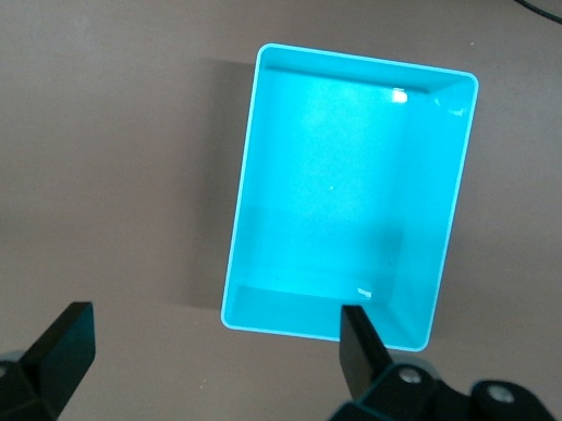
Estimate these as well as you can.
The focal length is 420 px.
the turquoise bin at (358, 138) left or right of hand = right
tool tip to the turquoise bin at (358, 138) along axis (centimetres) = 40
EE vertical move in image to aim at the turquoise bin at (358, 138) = up
